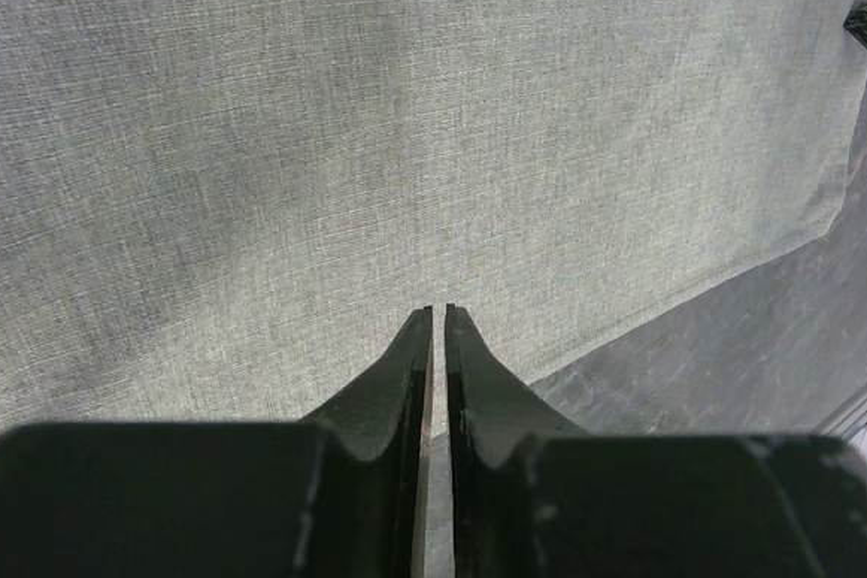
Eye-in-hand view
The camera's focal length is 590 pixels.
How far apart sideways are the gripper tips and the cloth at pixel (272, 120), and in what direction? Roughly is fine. For the cloth at pixel (272, 120): 4 cm to the left.
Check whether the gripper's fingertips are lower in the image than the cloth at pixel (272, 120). Yes.
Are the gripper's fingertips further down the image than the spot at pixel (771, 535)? No.
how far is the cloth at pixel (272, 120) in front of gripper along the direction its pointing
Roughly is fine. 5 cm.
